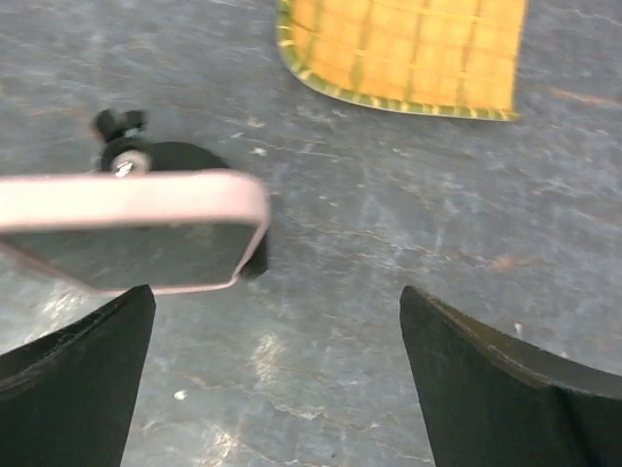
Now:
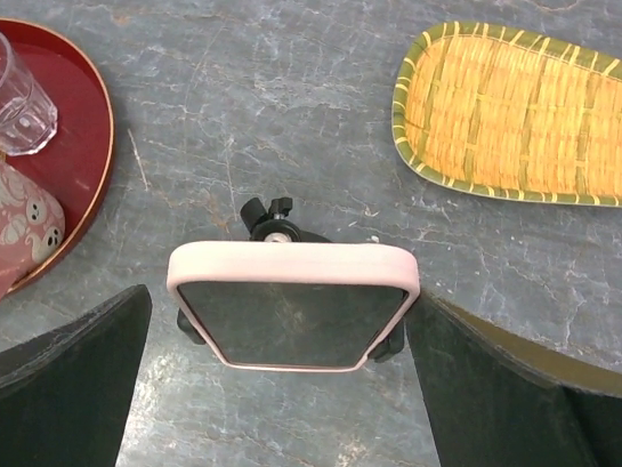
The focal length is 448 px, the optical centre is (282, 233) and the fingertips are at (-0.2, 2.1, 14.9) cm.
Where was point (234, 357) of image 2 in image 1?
[99, 284]
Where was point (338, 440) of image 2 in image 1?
[222, 352]
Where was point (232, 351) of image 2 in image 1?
[93, 278]
